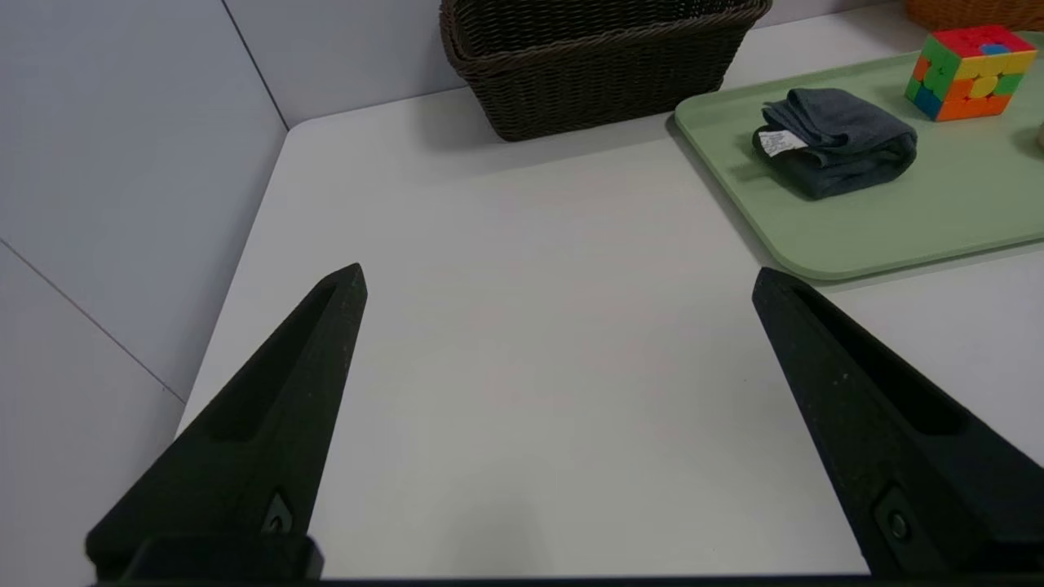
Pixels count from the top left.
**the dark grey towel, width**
11.2 centimeters

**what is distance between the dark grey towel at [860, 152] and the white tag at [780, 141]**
5.7 centimeters

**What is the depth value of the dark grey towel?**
39.3 centimeters

